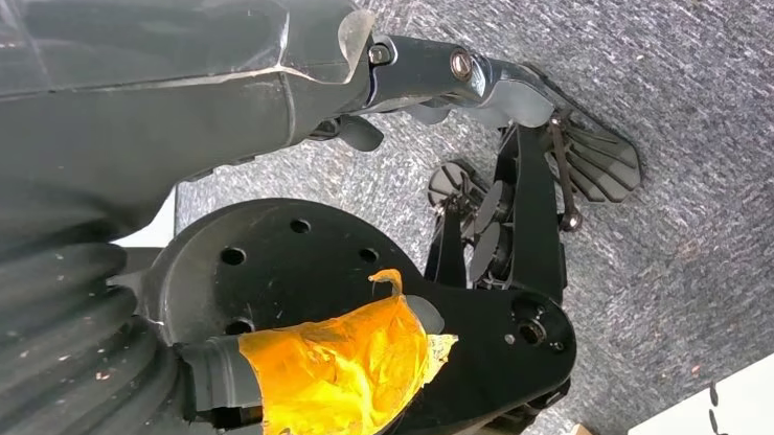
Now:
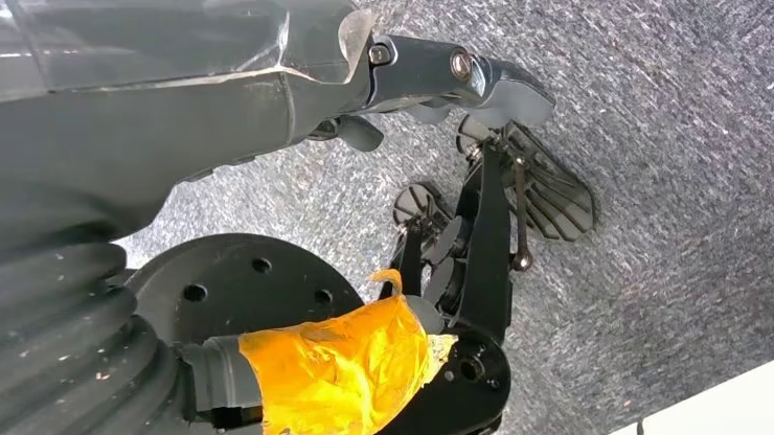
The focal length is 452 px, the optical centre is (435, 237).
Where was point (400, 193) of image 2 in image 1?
[432, 175]
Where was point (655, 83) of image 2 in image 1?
[696, 17]
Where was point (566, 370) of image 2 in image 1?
[625, 340]
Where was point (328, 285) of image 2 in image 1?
[373, 246]
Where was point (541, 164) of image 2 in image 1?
[577, 124]
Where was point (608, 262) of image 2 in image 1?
[660, 220]
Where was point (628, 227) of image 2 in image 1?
[679, 179]
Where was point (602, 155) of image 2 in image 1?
[644, 105]
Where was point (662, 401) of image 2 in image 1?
[735, 363]
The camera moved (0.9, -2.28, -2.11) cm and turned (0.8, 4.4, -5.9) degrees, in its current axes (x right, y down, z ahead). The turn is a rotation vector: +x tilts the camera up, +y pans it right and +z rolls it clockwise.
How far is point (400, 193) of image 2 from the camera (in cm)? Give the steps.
In image 1: (432, 175)
Lens distortion: small
Without the rotation = (432, 175) rotated by (-0.8, -4.4, 5.9) degrees = (403, 179)
Disparity in y = 179 - 193 = -14 px
Pixels from centre = 179 - 237 = -58 px
Depth = (focal length × move down - pixels from centre × move ahead) / disparity = (452 × (-2.28) - (-58) × (-2.11)) / (-14) = (-1030.56 - 122.38) / (-14) = -1152.94 / (-14) = 82.4 cm
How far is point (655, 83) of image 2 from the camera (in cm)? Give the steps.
In image 1: (696, 17)
Lens distortion: small
Without the rotation = (696, 17) rotated by (-0.8, -4.4, 5.9) degrees = (670, 58)
Disparity in y = 58 - 83 = -25 px
Pixels from centre = 58 - 237 = -179 px
Depth = (focal length × move down - pixels from centre × move ahead) / disparity = (452 × (-2.28) - (-179) × (-2.11)) / (-25) = (-1030.56 - 377.69) / (-25) = -1408.25 / (-25) = 56.3 cm
